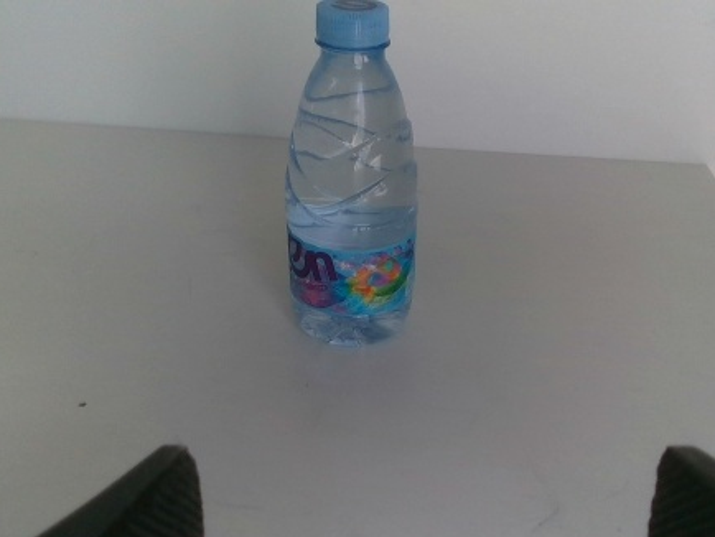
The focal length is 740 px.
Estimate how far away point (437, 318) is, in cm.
41.9
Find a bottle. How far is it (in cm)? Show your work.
Pixel: (351, 165)
Opposite edges: (287, 172), (415, 172)
Span in pixels = 415 - 287 = 128 px
True span ≈ 6.2 cm
Distance from the camera = focal length · true span / span in pixels = 740 · 6.2 / 128 = 35.8 cm
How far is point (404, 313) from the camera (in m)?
0.398
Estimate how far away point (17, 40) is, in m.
0.599
